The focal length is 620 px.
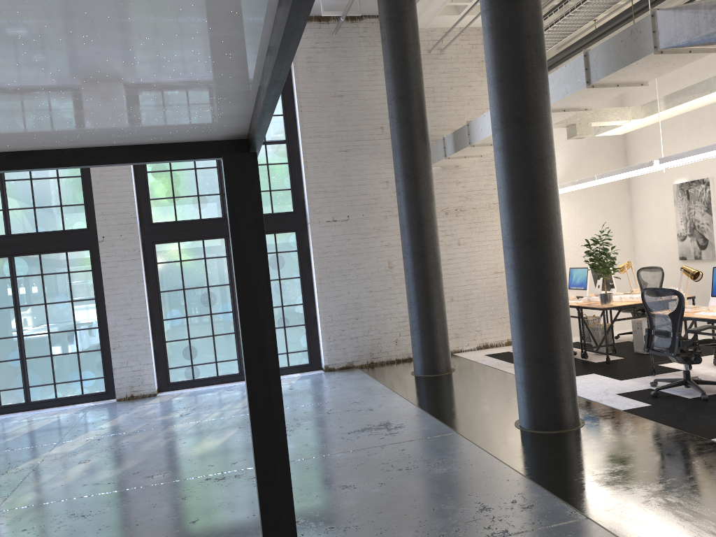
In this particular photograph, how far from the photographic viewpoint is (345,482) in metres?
4.67

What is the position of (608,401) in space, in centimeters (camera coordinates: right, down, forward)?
(249, 123, 616)

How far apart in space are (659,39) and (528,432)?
131 inches

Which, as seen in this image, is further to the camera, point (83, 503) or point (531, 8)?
point (531, 8)

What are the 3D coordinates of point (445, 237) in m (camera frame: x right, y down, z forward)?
(1.39, -0.65, 9.93)

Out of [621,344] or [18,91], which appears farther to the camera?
[621,344]

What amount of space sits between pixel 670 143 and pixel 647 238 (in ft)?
5.30

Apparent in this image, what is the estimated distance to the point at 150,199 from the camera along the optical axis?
9.20 m

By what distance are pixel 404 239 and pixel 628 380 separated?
329cm

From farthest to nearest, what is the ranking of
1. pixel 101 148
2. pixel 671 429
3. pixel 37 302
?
pixel 37 302, pixel 671 429, pixel 101 148

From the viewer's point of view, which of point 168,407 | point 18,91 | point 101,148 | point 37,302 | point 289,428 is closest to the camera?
point 18,91

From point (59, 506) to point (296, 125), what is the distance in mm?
6520

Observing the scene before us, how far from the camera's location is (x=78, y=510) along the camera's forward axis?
464cm

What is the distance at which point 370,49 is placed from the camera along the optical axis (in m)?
9.63

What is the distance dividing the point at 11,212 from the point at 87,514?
229 inches

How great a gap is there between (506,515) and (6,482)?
441 centimetres

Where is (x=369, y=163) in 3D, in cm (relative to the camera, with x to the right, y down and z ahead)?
(18, -179, 964)

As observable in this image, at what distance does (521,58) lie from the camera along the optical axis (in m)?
5.29

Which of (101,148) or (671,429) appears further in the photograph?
(671,429)

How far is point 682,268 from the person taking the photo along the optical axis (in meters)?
6.83

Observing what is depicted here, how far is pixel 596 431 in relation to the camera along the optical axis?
528cm

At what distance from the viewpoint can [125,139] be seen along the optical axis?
8.96ft

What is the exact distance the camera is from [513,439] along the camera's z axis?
17.3 ft
